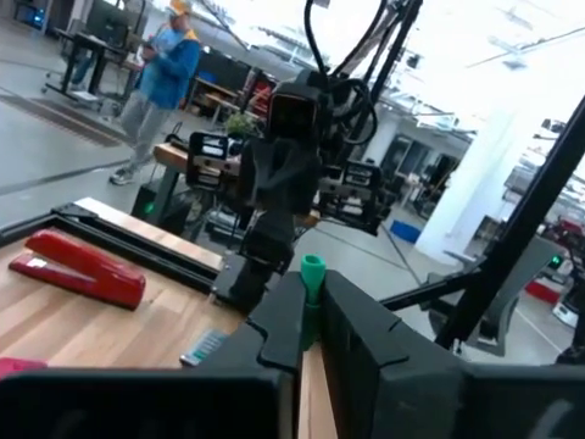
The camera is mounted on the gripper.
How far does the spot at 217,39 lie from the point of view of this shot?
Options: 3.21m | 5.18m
5.18m
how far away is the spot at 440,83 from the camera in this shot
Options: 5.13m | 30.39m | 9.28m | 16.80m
5.13m
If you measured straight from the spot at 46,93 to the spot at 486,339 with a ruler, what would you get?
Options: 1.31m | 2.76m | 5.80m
5.80m
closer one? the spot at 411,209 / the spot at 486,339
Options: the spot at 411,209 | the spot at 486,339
the spot at 486,339
